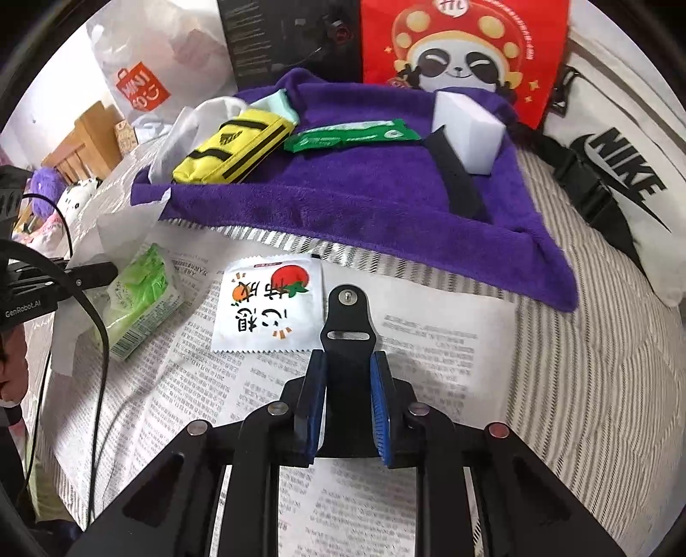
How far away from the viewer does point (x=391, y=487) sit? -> approximately 96 millimetres
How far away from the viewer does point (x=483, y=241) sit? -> approximately 126 millimetres
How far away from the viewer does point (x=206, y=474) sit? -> approximately 52 millimetres
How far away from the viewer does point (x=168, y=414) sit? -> approximately 116 millimetres
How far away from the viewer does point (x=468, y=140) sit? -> approximately 164 millimetres
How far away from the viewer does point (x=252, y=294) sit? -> approximately 150 millimetres
